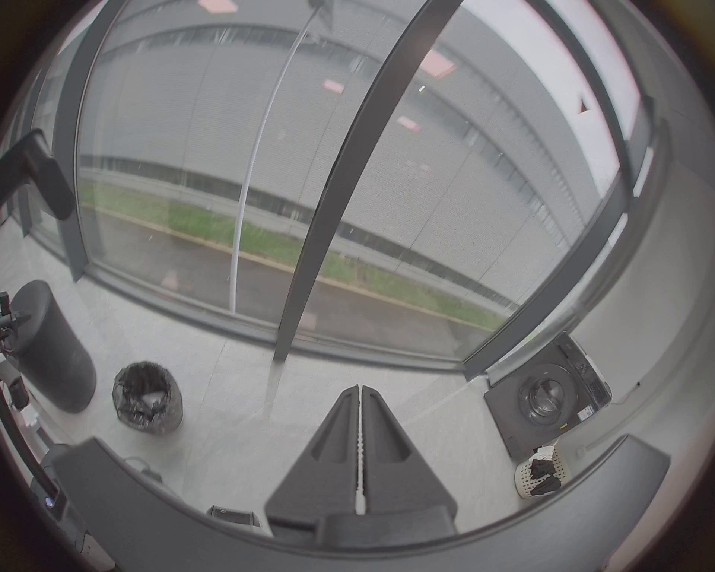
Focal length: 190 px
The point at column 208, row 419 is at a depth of 56.1 centimeters.
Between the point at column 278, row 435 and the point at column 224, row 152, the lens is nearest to the point at column 224, row 152.
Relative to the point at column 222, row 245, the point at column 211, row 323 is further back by 14.6 centimeters.
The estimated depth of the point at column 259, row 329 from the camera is 94.7 centimeters.
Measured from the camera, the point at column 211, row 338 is 82.0 centimeters away.
